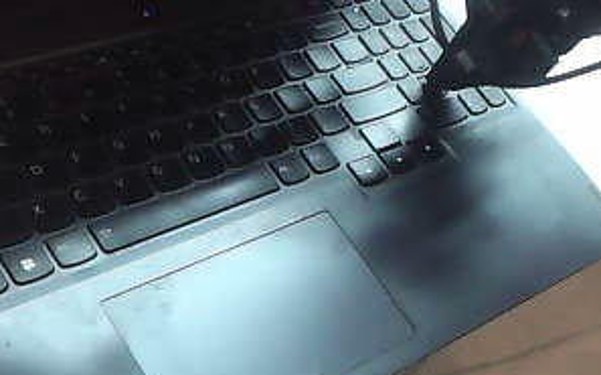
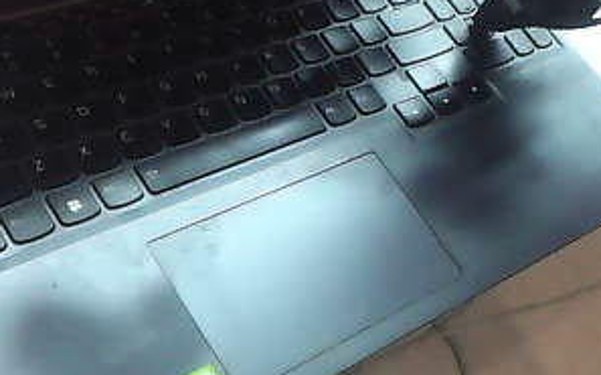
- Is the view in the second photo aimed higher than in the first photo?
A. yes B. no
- B. no
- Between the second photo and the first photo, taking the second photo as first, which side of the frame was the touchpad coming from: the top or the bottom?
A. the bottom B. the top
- B. the top
